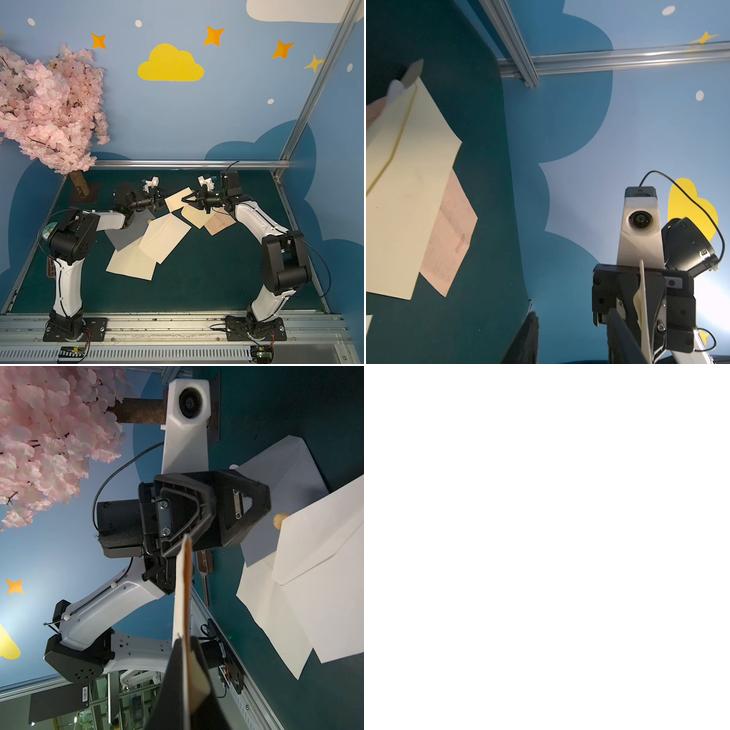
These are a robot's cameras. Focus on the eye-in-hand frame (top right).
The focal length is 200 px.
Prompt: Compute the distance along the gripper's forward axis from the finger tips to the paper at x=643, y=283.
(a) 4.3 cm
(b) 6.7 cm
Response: b

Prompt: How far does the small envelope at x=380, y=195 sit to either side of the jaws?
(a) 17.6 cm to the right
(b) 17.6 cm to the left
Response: b

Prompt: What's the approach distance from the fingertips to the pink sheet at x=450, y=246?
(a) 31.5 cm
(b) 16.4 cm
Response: b

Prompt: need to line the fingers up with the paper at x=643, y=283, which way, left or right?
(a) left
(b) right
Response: b

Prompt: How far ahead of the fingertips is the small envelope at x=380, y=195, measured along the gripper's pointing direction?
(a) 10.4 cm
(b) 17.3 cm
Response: a

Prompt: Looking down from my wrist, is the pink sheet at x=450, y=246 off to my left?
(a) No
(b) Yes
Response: b

